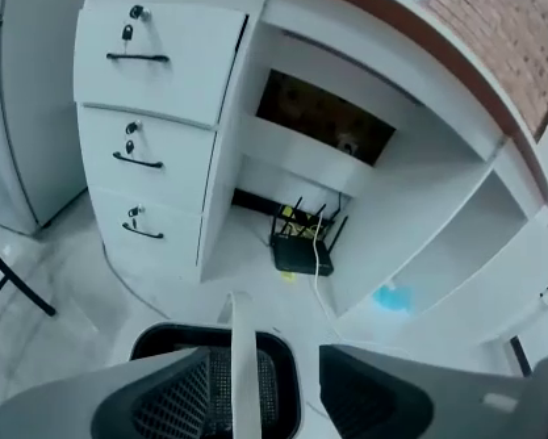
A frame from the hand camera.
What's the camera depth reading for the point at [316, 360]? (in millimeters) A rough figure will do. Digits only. 514
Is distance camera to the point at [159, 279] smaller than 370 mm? no
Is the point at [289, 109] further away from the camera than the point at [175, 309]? yes
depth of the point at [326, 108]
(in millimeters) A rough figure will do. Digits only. 768
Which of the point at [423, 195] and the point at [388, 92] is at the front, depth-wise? point at [423, 195]
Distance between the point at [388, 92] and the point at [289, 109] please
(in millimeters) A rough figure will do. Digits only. 374
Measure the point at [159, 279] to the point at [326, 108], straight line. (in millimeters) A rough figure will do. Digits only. 885
